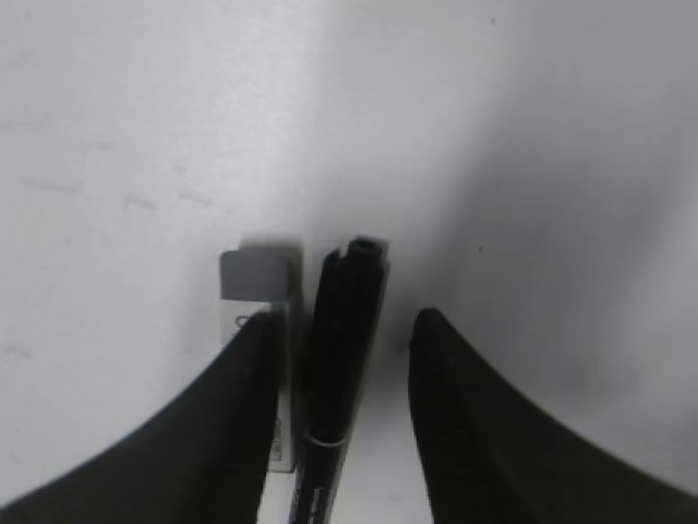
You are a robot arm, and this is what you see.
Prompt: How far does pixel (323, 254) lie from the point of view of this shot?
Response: 10.8 cm

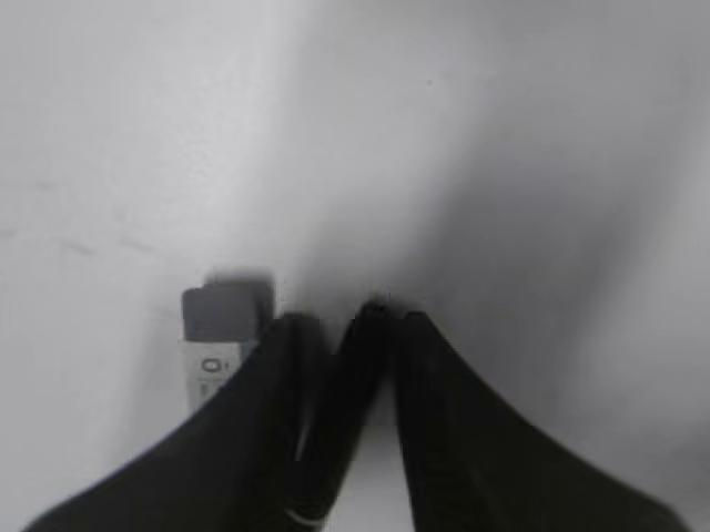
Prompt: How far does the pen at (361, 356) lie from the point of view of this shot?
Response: 11.0 cm

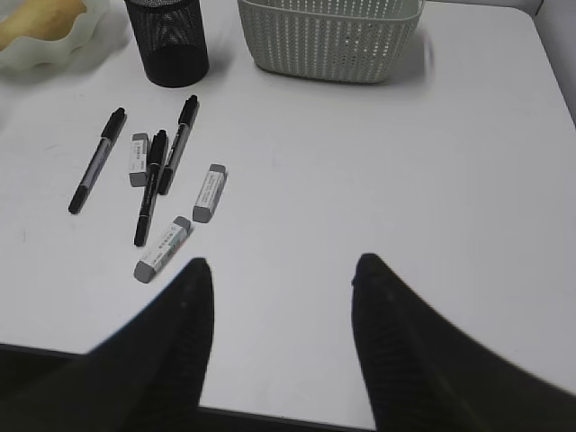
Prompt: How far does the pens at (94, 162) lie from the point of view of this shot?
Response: 42.4 cm

